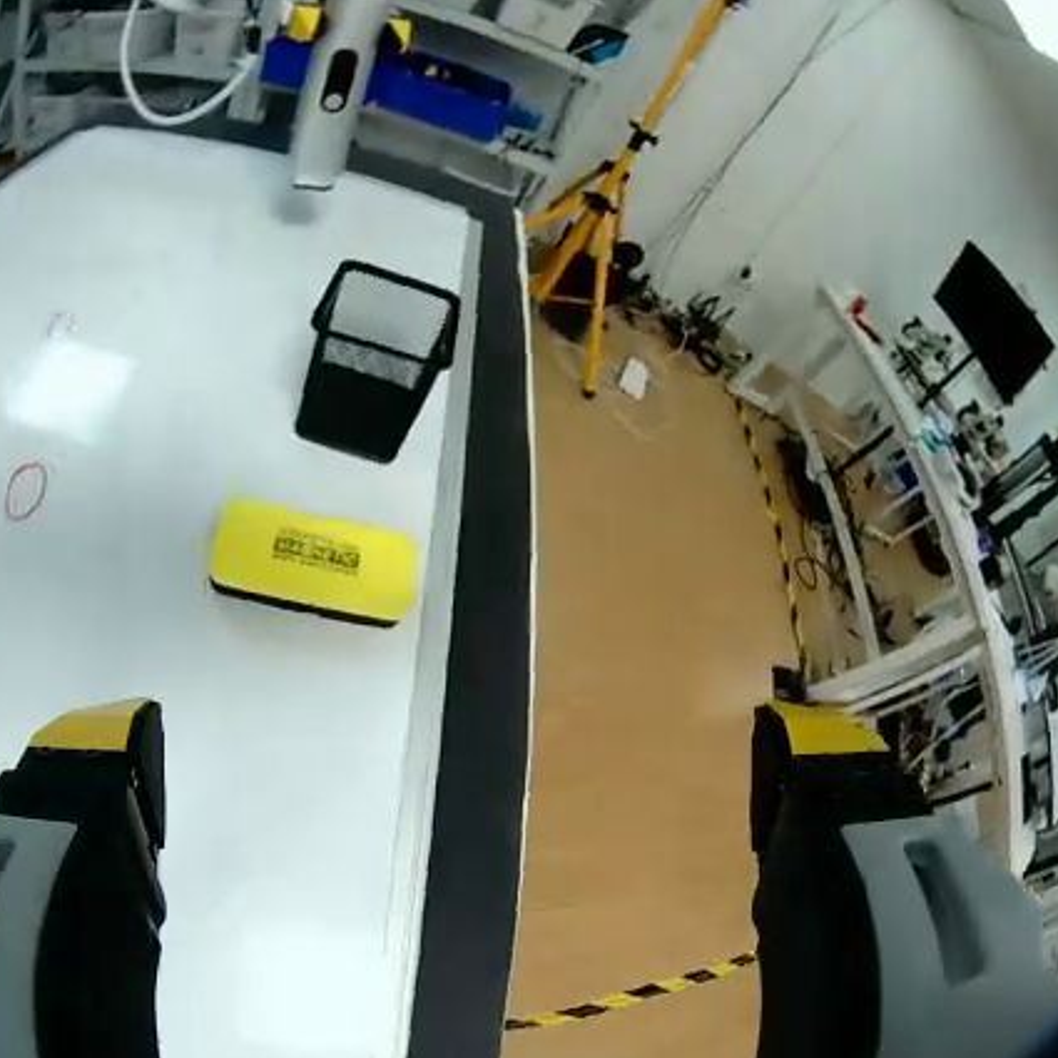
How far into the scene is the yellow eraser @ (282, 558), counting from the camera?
Estimated at 25.9 centimeters.
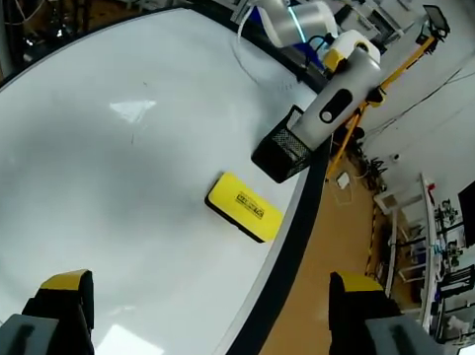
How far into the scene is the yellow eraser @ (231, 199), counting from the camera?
Estimated at 27.4 centimeters.
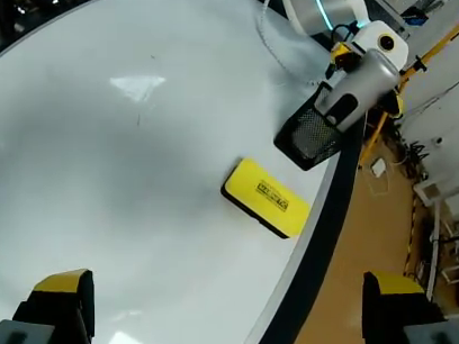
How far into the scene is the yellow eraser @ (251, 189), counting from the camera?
Estimated at 27.4 centimeters.
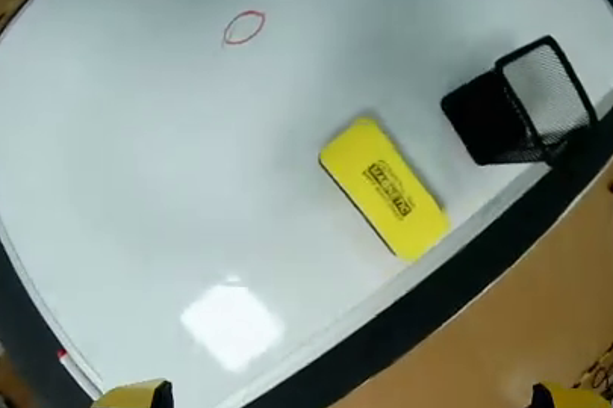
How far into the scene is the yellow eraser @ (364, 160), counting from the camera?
Estimated at 22.8 centimeters.
